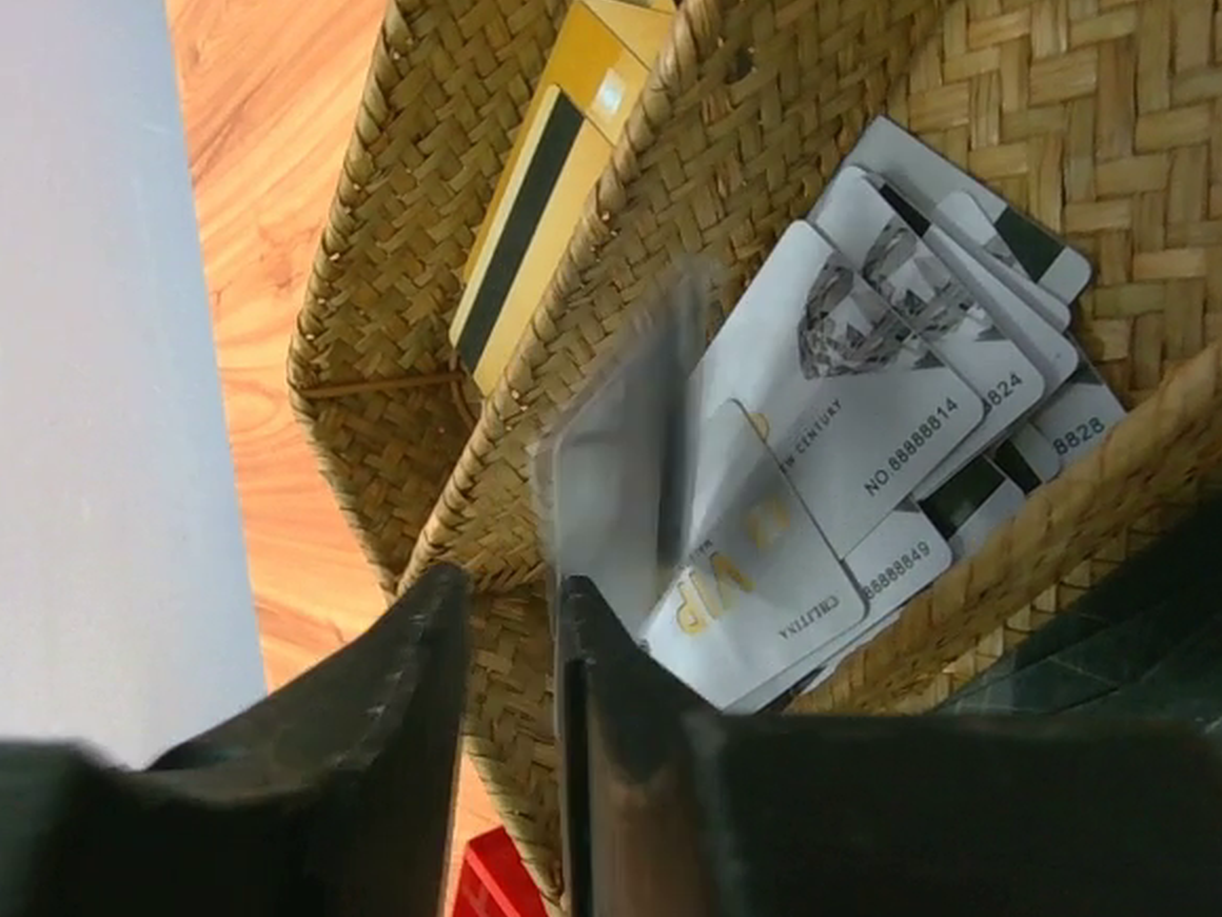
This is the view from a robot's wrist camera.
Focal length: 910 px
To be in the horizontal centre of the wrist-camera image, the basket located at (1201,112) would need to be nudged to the left.
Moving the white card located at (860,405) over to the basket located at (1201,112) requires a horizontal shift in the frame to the right.
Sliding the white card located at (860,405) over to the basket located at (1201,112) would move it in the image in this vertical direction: up.
